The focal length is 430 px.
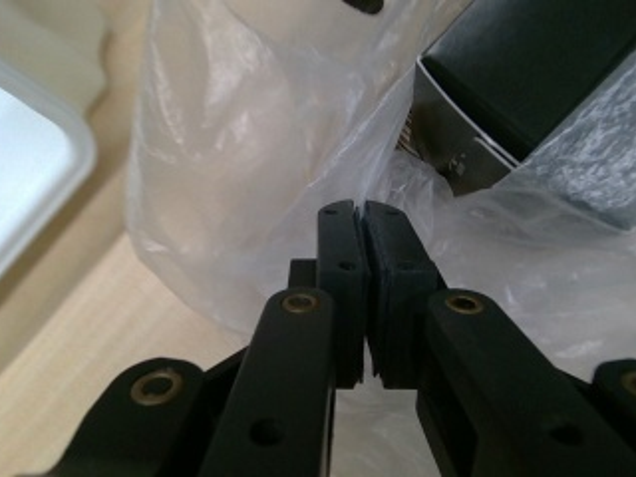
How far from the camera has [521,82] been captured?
0.100m

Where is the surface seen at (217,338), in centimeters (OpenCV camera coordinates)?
(-3.1, 3.2, 13.6)

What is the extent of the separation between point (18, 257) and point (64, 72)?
73 millimetres

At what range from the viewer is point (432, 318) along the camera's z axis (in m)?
0.071

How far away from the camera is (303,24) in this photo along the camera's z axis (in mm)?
139

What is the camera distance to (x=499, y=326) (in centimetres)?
6.7

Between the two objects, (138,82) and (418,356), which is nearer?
(418,356)

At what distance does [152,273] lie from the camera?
147 millimetres

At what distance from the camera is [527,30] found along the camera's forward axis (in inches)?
3.93

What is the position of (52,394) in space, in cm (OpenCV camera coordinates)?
(-9.2, 5.4, 15.0)

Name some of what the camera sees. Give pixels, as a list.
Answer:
- film [358,211]

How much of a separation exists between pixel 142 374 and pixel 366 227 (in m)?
0.058

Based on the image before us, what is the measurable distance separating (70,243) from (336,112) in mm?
105

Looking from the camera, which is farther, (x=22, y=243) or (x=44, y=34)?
(x=22, y=243)

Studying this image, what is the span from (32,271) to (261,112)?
0.101 metres

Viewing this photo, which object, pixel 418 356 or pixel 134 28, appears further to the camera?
pixel 134 28

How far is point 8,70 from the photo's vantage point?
10.1cm

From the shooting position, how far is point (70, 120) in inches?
4.68
